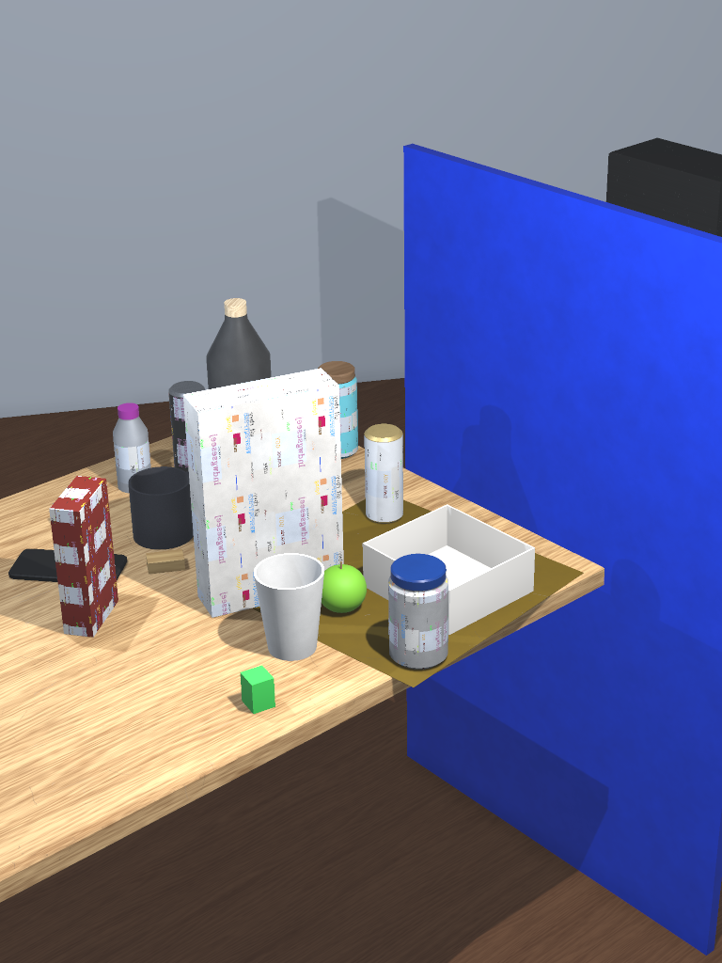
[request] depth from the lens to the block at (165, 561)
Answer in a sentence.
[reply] The block at (165, 561) has a depth from the camera of 2.24 m.
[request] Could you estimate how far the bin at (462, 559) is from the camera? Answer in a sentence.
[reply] The camera sees the bin at (462, 559) at a depth of 2.26 m.
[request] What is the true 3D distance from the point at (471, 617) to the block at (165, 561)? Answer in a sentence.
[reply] Measured point to point, the point at (471, 617) and the block at (165, 561) are 0.42 m apart.
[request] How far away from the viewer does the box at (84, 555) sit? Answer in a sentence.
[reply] The box at (84, 555) has a depth from the camera of 2.05 m.
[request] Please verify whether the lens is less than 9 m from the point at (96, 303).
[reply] Yes
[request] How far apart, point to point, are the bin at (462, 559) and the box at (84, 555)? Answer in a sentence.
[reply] The bin at (462, 559) and the box at (84, 555) are 0.52 m apart.
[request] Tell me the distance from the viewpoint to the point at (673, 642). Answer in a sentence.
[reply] The range from the camera to the point at (673, 642) is 2.64 m.
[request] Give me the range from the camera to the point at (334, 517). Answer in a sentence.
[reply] The depth of the point at (334, 517) is 2.15 m.
